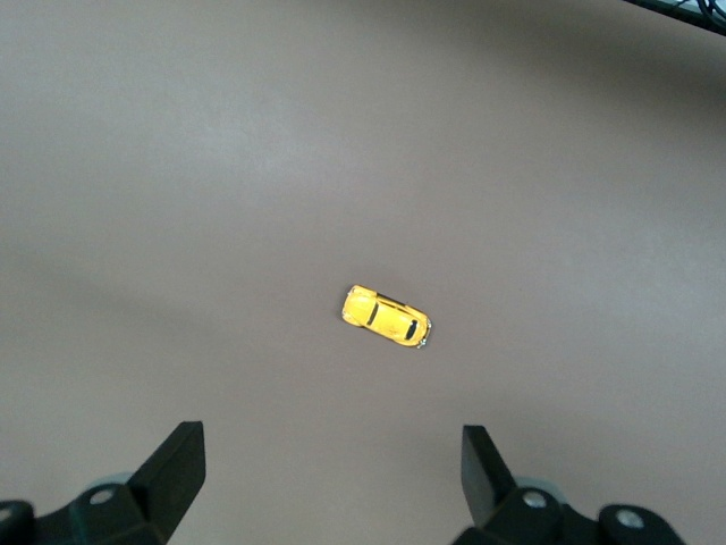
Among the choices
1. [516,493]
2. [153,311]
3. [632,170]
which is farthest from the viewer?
[153,311]

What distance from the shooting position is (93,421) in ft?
1.938

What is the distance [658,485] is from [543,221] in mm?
362

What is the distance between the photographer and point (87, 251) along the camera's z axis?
58.1cm

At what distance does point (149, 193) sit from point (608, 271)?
23.42 inches

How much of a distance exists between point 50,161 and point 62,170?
21 mm

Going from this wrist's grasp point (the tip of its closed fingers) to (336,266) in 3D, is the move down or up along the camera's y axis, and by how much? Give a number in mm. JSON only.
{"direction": "up", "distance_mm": 70}

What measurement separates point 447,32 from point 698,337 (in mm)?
489

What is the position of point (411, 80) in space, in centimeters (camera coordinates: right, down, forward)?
(5.7, -24.2, 54.6)

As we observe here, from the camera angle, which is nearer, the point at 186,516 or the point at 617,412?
the point at 617,412

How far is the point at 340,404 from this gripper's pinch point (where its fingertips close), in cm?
42.1

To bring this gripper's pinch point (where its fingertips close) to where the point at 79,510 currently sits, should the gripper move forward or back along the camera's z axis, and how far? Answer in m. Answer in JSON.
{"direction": "back", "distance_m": 0.062}

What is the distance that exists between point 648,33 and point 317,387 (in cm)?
59.9

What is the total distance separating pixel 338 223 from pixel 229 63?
248 mm

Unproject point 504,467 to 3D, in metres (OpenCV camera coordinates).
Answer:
(0.038, 0.053, 0.119)

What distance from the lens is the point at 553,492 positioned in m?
0.556

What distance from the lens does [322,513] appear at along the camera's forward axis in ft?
1.893

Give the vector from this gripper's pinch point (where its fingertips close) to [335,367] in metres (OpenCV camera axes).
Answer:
(-0.029, 0.061, 0.405)

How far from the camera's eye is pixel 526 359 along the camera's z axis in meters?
0.552

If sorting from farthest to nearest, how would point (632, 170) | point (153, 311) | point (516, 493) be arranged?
point (153, 311)
point (632, 170)
point (516, 493)

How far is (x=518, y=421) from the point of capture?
55.6cm

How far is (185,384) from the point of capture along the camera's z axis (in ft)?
1.904

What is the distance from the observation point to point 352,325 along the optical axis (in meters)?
0.565

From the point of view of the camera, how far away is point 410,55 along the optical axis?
0.545 metres

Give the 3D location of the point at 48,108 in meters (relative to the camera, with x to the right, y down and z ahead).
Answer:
(-0.420, -0.219, 0.575)

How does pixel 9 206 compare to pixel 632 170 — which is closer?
pixel 632 170

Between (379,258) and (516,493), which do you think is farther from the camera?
(379,258)
